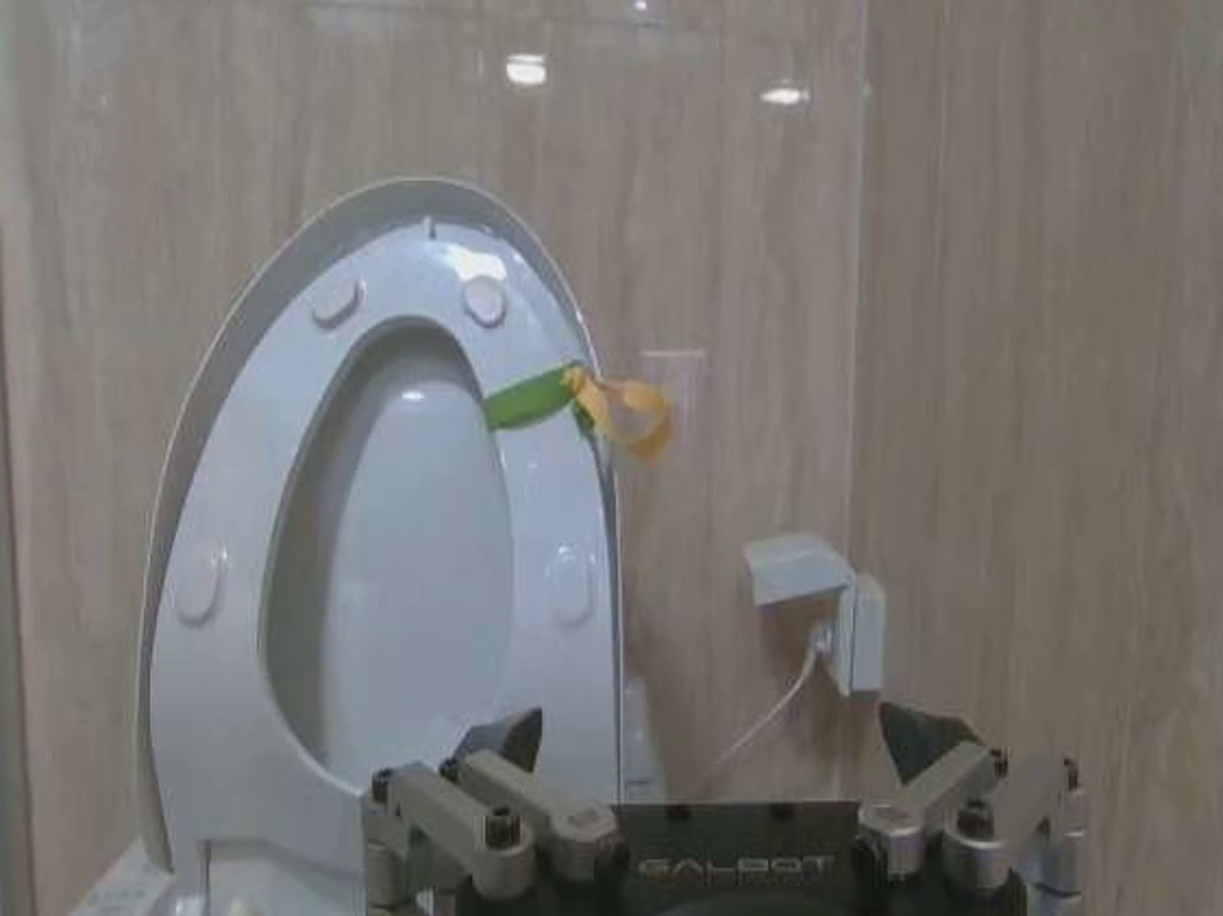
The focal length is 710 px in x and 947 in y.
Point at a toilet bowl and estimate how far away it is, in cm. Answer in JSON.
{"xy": [384, 573], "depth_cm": 65.5}
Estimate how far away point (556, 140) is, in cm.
92.7
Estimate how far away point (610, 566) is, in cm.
59.6
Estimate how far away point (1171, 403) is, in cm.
40.0
